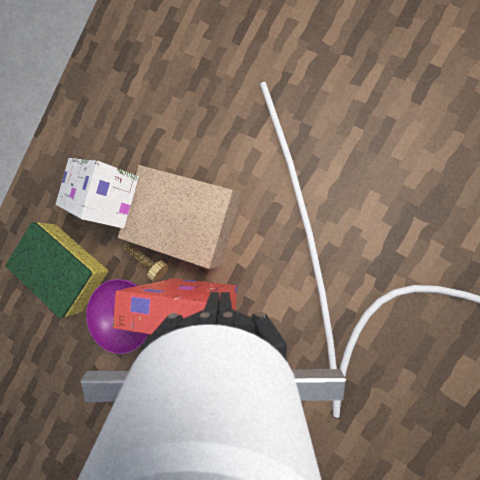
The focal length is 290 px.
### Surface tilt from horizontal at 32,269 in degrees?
about 0°

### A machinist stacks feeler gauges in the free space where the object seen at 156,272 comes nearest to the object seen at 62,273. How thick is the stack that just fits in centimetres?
about 4 cm

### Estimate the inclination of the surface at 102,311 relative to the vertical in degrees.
about 51°

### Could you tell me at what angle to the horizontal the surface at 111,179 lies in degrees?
about 59°

